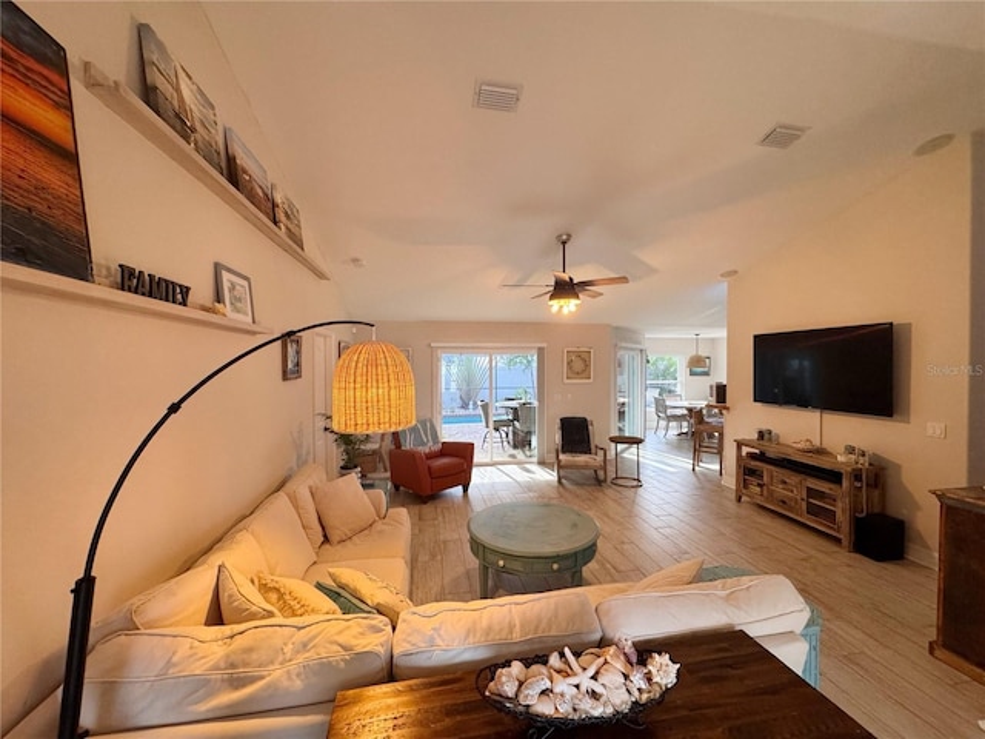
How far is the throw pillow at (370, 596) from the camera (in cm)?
158.5
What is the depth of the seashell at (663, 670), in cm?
93.7
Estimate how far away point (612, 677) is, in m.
0.90
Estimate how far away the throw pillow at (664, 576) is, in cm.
164.0
